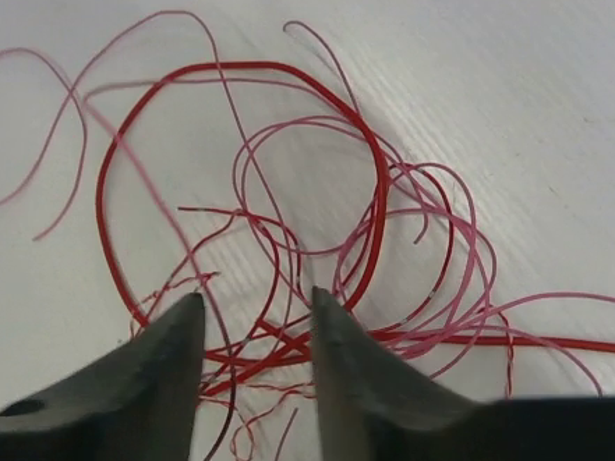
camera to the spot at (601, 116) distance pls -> Approximately 201 millimeters.
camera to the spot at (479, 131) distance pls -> Approximately 213 millimeters.
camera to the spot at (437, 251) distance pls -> Approximately 210 millimeters.
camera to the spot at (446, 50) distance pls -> Approximately 222 millimeters.
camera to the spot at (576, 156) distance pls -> Approximately 201 millimeters.
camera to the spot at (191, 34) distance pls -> Approximately 260 millimeters.
